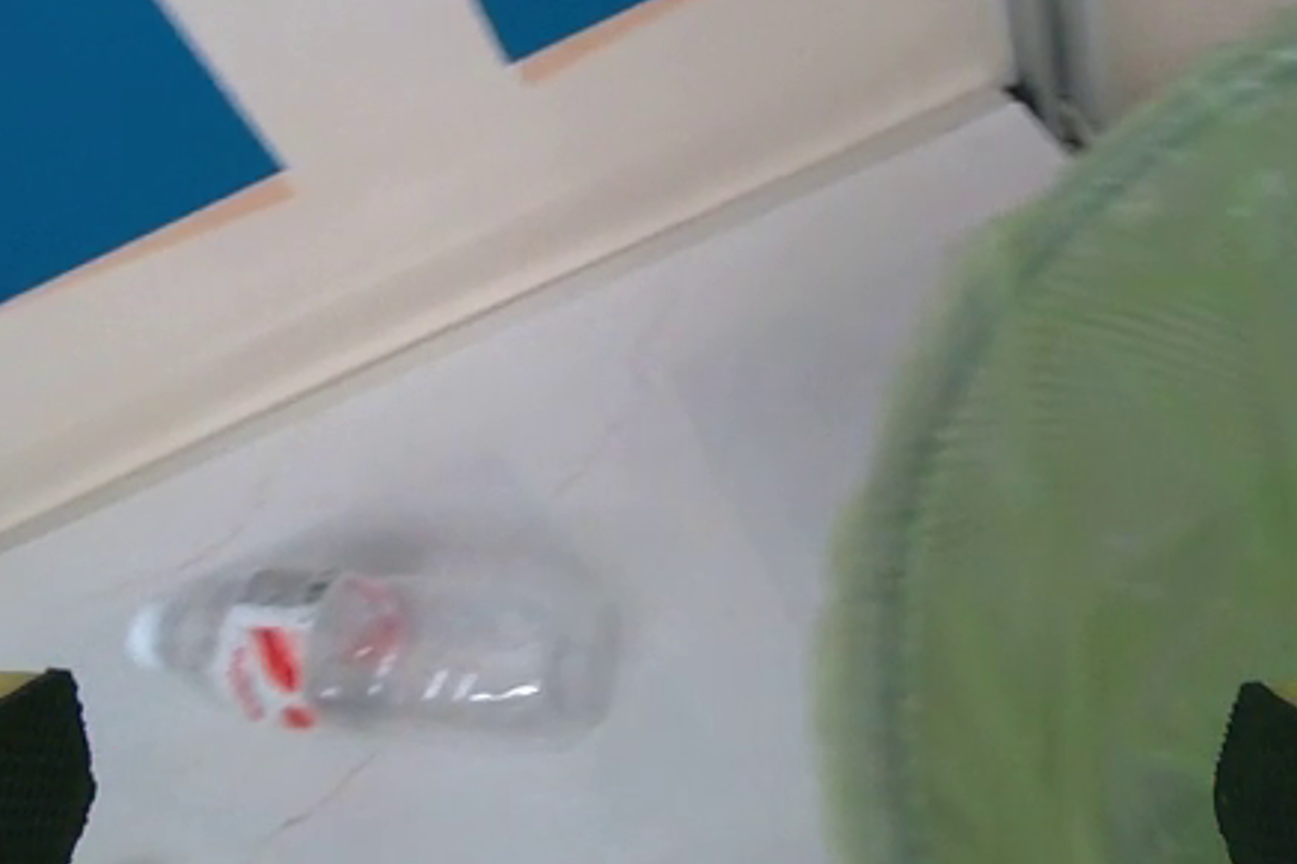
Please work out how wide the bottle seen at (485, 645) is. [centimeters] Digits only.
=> 6.1
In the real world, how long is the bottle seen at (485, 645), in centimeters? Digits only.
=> 22.4
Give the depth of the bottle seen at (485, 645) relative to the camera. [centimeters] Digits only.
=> 44.7
